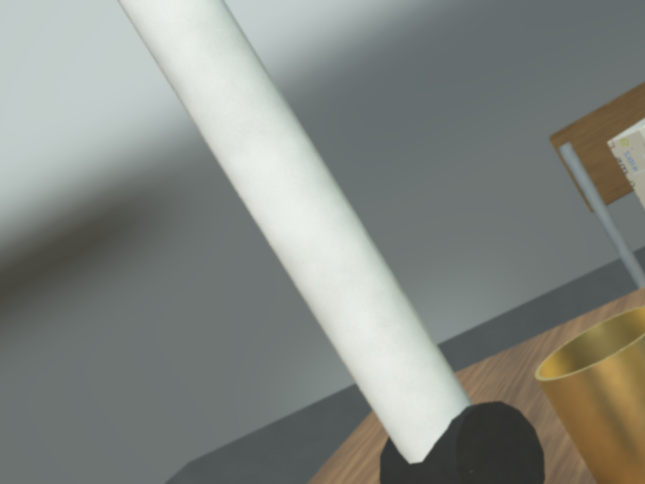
Is it the spot at pixel (597, 479) or the spot at pixel (558, 465) that's farther from the camera? Tell me briefly.
Answer: Looks like the spot at pixel (558, 465).
I want to know how far the spot at pixel (494, 365) is from the camera. Tell me briefly.
Answer: 44.4in.
Tell me the distance from the viewpoint to the spot at pixel (431, 460). Tell me briefly.
Answer: Looks like 19.1in.
